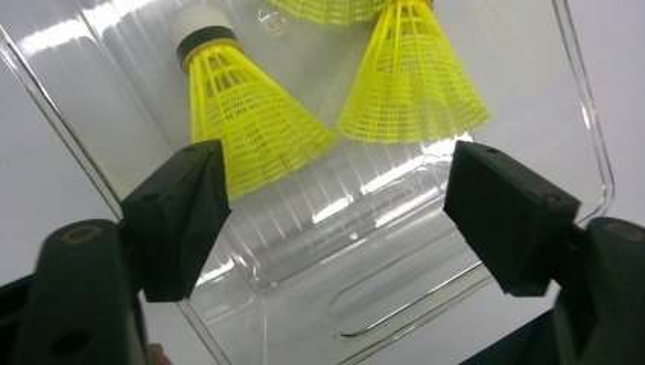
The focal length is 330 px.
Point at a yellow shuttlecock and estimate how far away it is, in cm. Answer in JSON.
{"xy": [247, 114], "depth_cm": 13.5}
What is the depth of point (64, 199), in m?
0.158
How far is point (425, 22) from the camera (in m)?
0.139
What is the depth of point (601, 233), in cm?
7.0
